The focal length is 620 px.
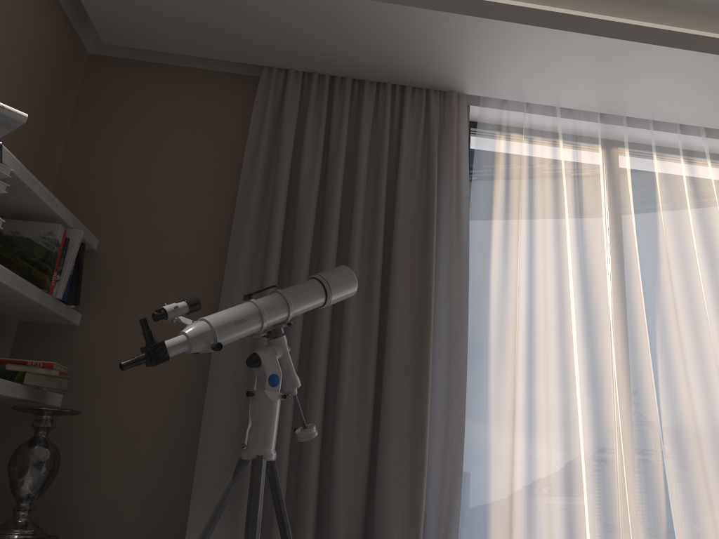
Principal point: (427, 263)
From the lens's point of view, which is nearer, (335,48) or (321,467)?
(321,467)

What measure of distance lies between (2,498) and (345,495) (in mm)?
1280

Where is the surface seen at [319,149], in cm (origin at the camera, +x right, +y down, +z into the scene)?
(-49, -52, 280)

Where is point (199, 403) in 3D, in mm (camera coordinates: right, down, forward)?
(-926, 569, 2511)

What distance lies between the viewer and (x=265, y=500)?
2364mm

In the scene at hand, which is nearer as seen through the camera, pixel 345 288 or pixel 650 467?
pixel 345 288

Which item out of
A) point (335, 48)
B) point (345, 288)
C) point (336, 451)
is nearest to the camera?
point (345, 288)

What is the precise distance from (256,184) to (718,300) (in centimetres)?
225

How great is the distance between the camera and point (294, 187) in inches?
111

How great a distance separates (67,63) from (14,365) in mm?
1359

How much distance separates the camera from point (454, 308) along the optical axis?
2668 millimetres

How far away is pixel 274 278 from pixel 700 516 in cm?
207

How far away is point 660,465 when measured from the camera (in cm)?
264

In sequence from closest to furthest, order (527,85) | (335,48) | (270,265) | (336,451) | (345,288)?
(345,288)
(336,451)
(270,265)
(335,48)
(527,85)

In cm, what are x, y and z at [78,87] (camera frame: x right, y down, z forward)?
(-159, -80, 282)

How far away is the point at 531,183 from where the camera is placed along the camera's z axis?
301 cm

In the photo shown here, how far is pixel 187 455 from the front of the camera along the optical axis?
2446mm

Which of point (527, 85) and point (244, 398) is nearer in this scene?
point (244, 398)

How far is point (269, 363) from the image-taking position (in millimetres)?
1879

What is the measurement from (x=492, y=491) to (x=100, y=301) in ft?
5.91

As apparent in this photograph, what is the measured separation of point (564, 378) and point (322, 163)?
147 centimetres

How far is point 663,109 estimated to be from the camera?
310 cm

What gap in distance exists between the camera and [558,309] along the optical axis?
282cm
